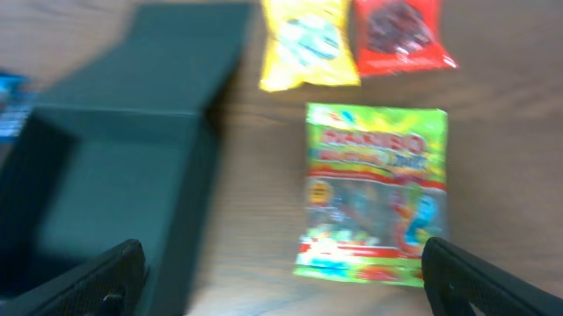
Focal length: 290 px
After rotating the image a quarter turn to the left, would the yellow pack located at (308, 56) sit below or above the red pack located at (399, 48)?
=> below
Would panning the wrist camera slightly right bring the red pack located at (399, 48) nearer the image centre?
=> yes
